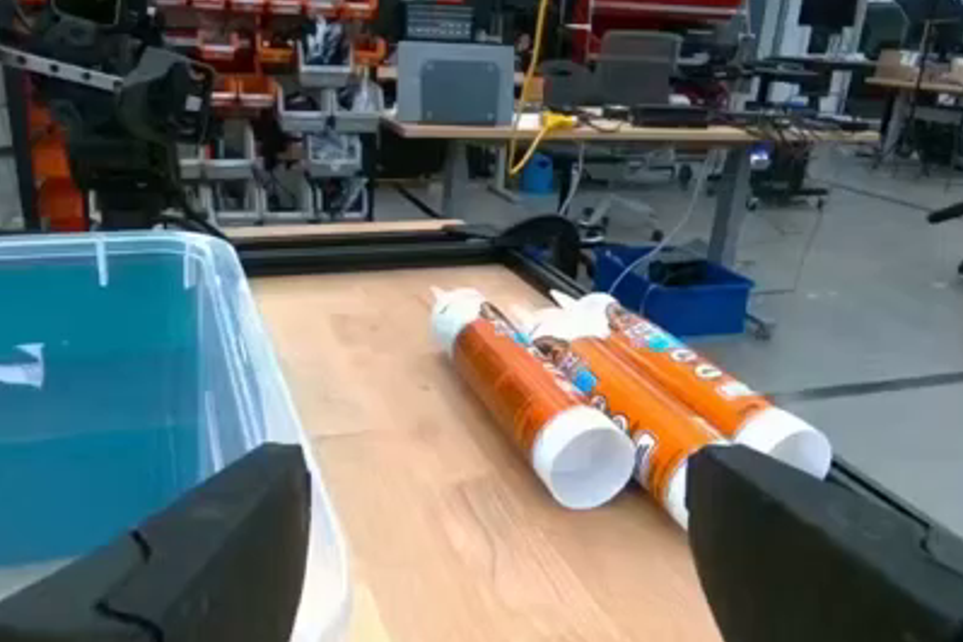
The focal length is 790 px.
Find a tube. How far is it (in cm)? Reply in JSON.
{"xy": [575, 447], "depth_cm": 40.0}
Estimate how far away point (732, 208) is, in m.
2.916
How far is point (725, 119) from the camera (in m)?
2.717
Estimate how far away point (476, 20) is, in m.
4.148
